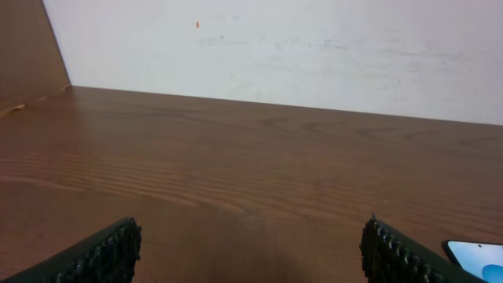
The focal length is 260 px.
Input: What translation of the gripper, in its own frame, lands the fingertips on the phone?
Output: Right 23.9 cm, down 15.6 cm, forward 11.8 cm.
